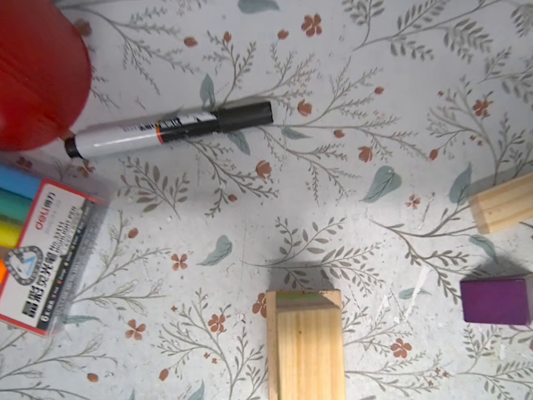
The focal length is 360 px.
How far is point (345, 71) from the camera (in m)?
0.27
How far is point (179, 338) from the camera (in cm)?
25.7
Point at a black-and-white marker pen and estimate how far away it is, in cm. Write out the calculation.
Pixel: (92, 144)
Endpoints: (65, 149), (272, 112)
Span in the image = sqrt((272 - 65)**2 + (149 - 112)**2) = 210 px
Actual span ~ 14.5 cm
Depth = focal length * actual span / span in the image = 360 * 14.5 / 210 = 24.9 cm
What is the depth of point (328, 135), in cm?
26.9
